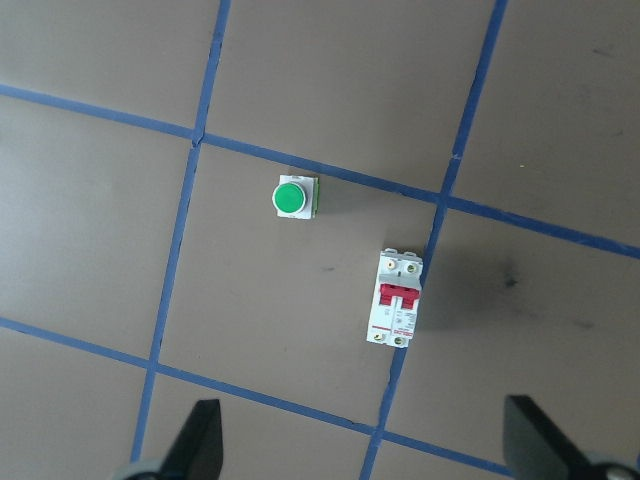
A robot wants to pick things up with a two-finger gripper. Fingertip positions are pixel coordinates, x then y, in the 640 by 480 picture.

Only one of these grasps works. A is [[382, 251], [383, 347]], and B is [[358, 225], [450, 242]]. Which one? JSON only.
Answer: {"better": "A", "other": "misses"}

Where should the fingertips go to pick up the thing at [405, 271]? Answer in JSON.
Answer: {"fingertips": [[360, 292], [428, 303]]}

